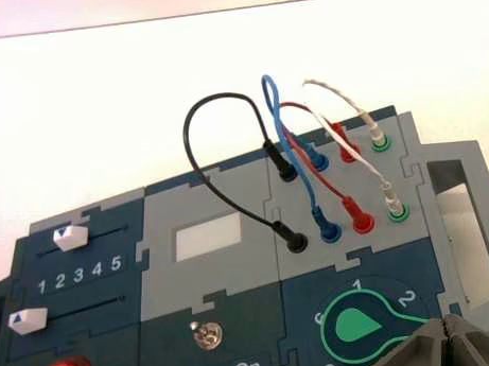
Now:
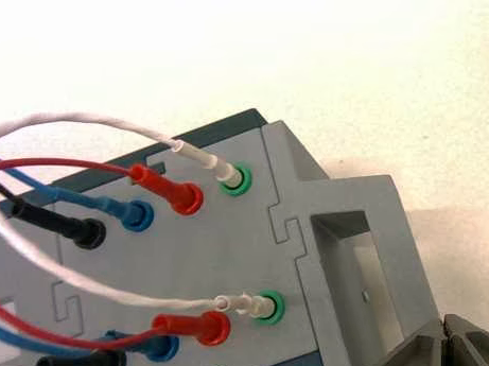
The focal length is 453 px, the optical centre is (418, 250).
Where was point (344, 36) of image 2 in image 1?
[438, 81]
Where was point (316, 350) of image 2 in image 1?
[428, 237]
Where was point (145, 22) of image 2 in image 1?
[301, 73]
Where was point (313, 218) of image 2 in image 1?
[428, 164]
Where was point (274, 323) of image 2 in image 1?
[401, 220]
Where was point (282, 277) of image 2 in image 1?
[408, 195]
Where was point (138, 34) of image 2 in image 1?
[296, 80]
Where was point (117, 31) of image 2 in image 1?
[282, 78]
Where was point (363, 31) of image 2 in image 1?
[451, 77]
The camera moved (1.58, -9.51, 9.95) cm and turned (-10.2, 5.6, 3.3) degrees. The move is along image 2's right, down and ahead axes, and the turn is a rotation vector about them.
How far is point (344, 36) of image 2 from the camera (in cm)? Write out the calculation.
Match in image 1: (438, 81)
Lens distortion: small
Without the rotation = (438, 81) rotated by (10.2, -5.6, -3.3) degrees = (380, -19)
Shift in y = -19 − 36 = -55 px
Pixels from centre = -19 − 250 = -269 px
Depth = (focal length × move down − pixels from centre × move ahead) / shift = (453 × (-9.51) − (-269) × 9.95) / (-55) = (-4308.03 − (-2676.55)) / (-55) = -1631.48 / (-55) = 29.7 cm
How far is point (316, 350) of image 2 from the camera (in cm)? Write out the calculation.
Match in image 1: (428, 237)
Lens distortion: small
Without the rotation = (428, 237) rotated by (10.2, -5.6, -3.3) degrees = (380, 156)
Shift in y = 156 − 350 = -194 px
Pixels from centre = 156 − 250 = -94 px
Depth = (focal length × move down − pixels from centre × move ahead) / shift = (453 × (-9.51) − (-94) × 9.95) / (-194) = (-4308.03 − (-935.3)) / (-194) = -3372.73 / (-194) = 17.4 cm
